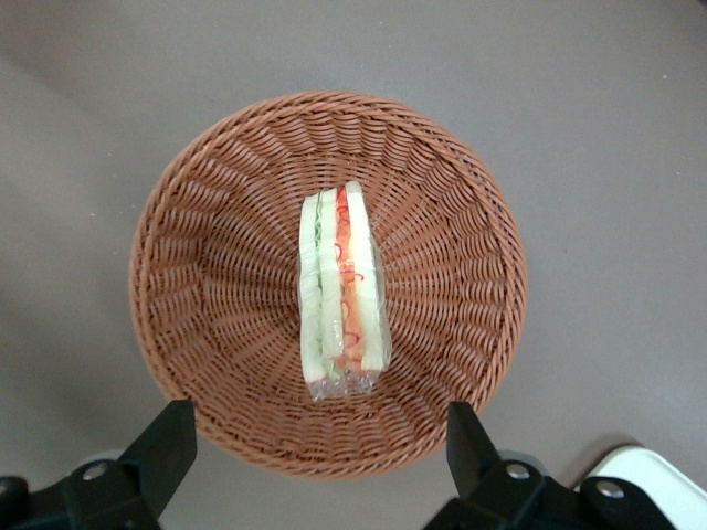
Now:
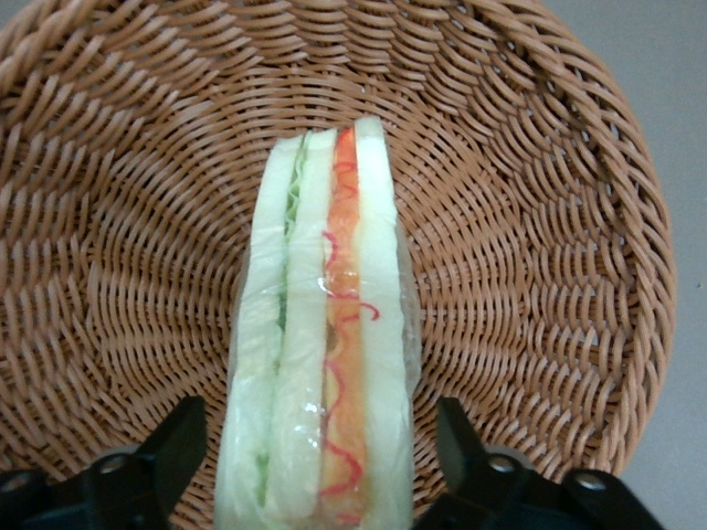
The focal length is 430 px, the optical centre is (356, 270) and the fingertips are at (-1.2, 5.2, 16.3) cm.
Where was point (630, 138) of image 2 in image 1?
[487, 180]
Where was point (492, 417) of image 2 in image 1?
[447, 345]
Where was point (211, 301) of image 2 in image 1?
[275, 290]
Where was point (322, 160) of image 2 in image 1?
[330, 207]
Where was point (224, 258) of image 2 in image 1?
[281, 265]
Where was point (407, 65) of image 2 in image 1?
[370, 149]
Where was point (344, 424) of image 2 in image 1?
[351, 322]
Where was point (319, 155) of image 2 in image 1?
[329, 204]
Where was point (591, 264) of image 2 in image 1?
[483, 246]
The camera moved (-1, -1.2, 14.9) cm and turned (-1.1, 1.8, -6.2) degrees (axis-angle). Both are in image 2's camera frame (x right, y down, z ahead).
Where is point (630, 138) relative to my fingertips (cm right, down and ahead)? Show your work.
In image 1: (487, 180)
Lens distortion: small
With the camera's turn undone = (487, 180) rotated by (1.1, -1.8, 6.2) degrees = (482, 186)
Shift in x = 482 - 630 = -148 px
Pixels from centre = 482 - 356 = 126 px
Depth = (focal length * move right - pixels from centre * move ahead) / shift = (430 * (-1) - 126 * 14.9) / (-148) = (-430 - 1877.4) / (-148) = -2307.4 / (-148) = 15.6 cm
Right of the camera = (x - centre x) * depth / focal length = (630 - 356) * 15.6 / 430 = 9.9 cm
Down from the camera = (y - centre y) * depth / focal length = (138 - 270) * 15.6 / 430 = -4.8 cm
Offset = (right, down, depth) - fingertips = (9.9, -4.8, 15.6) - (-1.2, 5.2, 16.3) = (11.1, -10.0, -0.7) cm
Would the fingertips close on that exact spot? no
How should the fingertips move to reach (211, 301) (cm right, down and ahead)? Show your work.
In image 1: (275, 290)
Lens distortion: small
With the camera's turn undone = (275, 290) rotated by (1.1, -1.8, 6.2) degrees = (260, 272)
Shift in x = 260 - 211 = 49 px
Pixels from centre = 260 - 356 = -96 px
Depth = (focal length * move right - pixels from centre * move ahead) / shift = (430 * (-1) - (-96) * 14.9) / 49 = (-430 - (-1430.4)) / 49 = 1000.4 / 49 = 20.4 cm
Right of the camera = (x - centre x) * depth / focal length = (211 - 356) * 20.4 / 430 = -6.9 cm
Down from the camera = (y - centre y) * depth / focal length = (301 - 270) * 20.4 / 430 = 1.5 cm
Offset = (right, down, depth) - fingertips = (-6.9, 1.5, 20.4) - (-1.2, 5.2, 16.3) = (-5.7, -3.7, 4.1) cm
Would the fingertips close on that exact spot? no
